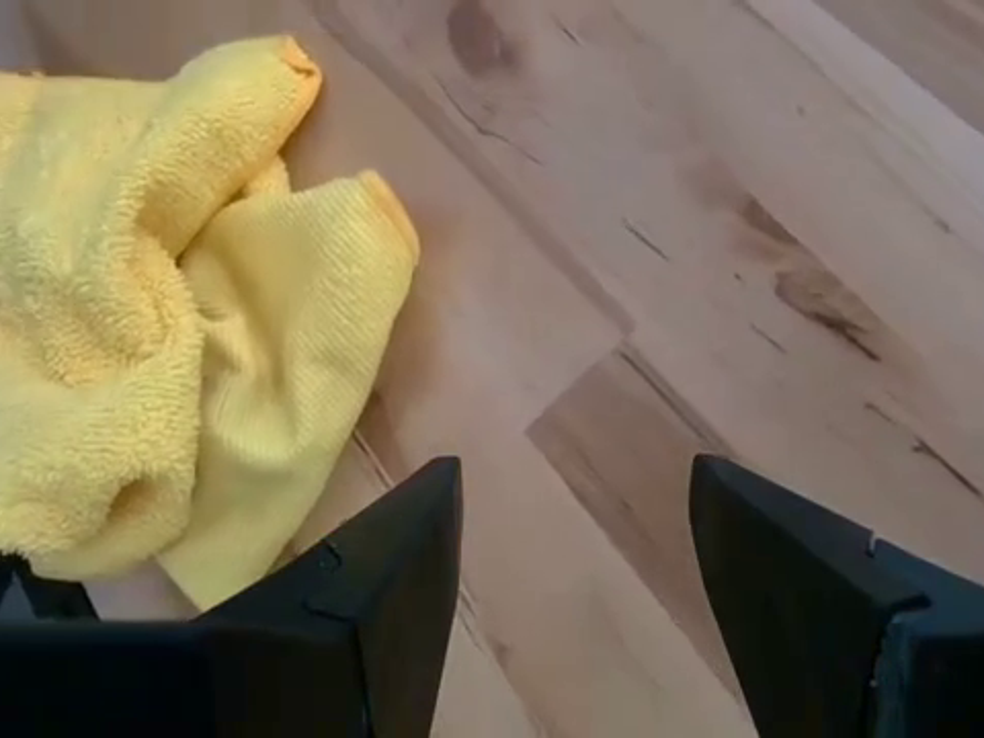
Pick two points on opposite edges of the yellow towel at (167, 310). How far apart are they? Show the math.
Real size ≈ 15.7 cm
Edge pixels: (164, 566), (171, 80)
Size in the image = √((171 - 164)² + (566 - 80)²) = 486 px
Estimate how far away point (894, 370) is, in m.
0.158
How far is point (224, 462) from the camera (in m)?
0.192
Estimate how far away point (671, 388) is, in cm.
17.8
